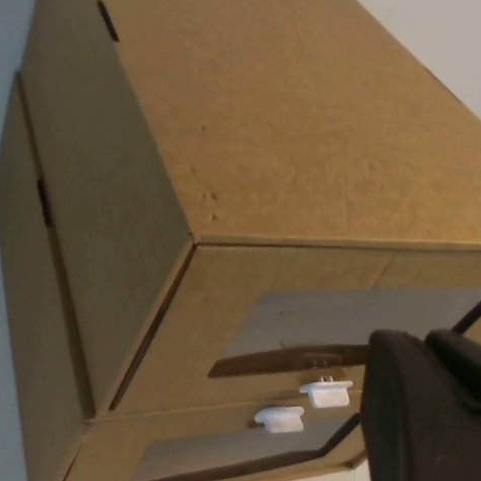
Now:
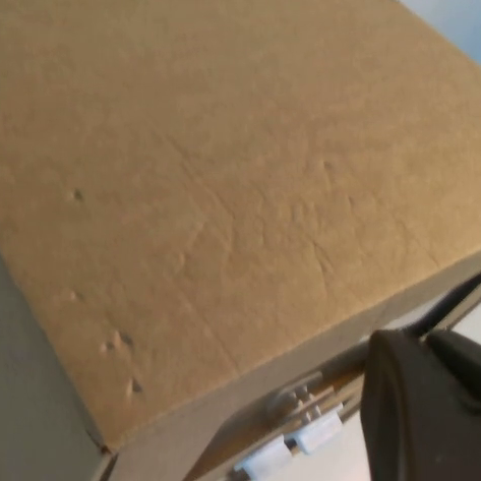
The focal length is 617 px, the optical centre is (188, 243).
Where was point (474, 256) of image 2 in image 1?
[464, 249]
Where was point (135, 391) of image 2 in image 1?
[213, 218]
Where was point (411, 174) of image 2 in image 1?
[431, 189]
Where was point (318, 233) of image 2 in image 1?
[352, 194]
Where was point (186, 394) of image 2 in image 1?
[241, 232]
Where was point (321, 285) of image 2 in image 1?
[344, 218]
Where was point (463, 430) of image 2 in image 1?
on the gripper
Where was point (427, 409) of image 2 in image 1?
on the gripper
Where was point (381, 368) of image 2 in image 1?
on the gripper
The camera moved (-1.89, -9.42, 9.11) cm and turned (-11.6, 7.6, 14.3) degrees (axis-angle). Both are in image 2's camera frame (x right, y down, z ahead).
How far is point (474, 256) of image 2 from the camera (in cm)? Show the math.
In image 1: (464, 249)
Lens distortion: small
Without the rotation = (464, 249) rotated by (11.6, -7.6, -14.3) degrees = (355, 69)
Shift in y = 69 - 256 = -187 px
Pixels from centre = 69 - 243 = -174 px
Depth = (focal length · move down - pixels from centre · move ahead) / shift = (617 · (-9.42) - (-174) · 9.11) / (-187) = (-5812.14 - (-1585.14)) / (-187) = -4227 / (-187) = 22.6 cm
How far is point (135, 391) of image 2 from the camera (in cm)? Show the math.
In image 1: (213, 218)
Lens distortion: small
Without the rotation = (213, 218) rotated by (11.6, -7.6, -14.3) degrees = (108, 96)
Shift in y = 96 - 391 = -295 px
Pixels from centre = 96 - 243 = -147 px
Depth = (focal length · move down - pixels from centre · move ahead) / shift = (617 · (-9.42) - (-147) · 9.11) / (-295) = (-5812.14 - (-1339.17)) / (-295) = -4472.97 / (-295) = 15.2 cm
